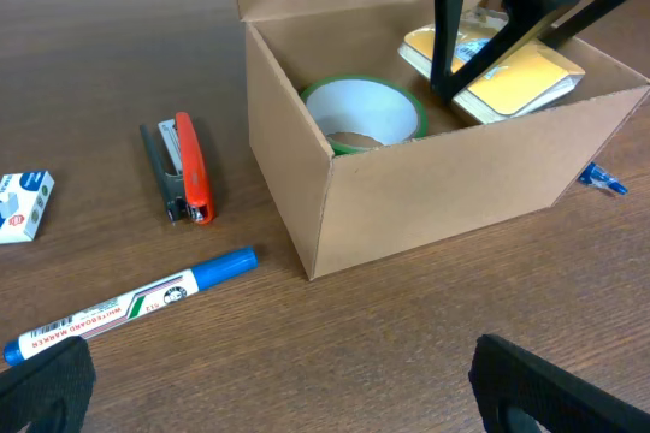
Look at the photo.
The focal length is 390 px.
which direction should the robot hand go, and how much, to face the green tape roll straight on
I need it in cm. Answer: Right: 5.0 centimeters and up: 2.2 centimeters.
The blue-capped white marker at (137, 302) sideways from the fingers: how far in cm? Answer: Left: 8.2 centimeters.
Tell me the sideways distance I'd have to cover to line up with the box at (371, 203). I need it in cm. Answer: Right: 4.3 centimeters.
Could you estimate how far the box at (371, 203) is from the camera in cm? Answer: 19.7 centimeters.
Please estimate how far the blue-capped white marker at (137, 302) lies ahead of the gripper tips along its pointing axis. I need it in cm. Answer: 10.1 centimeters.
Along the approach vector, what's the offset from the TCP to the green tape roll in cm? Answer: 21.8 centimeters.
